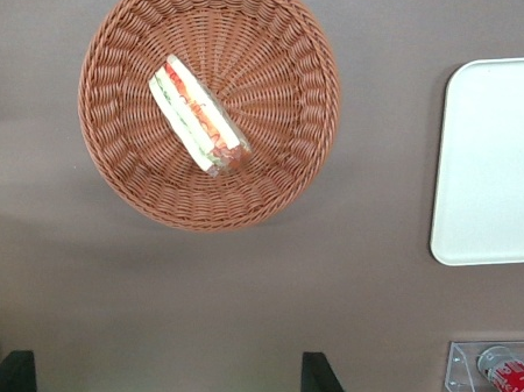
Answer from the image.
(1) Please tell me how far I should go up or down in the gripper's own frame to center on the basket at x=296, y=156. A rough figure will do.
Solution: 2in up.
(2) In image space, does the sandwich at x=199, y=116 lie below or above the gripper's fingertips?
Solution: Above.
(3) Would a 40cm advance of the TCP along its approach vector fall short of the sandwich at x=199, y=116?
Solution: No.
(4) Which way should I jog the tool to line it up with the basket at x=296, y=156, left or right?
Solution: Right.
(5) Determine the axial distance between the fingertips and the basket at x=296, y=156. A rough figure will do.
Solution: Roughly 16in.
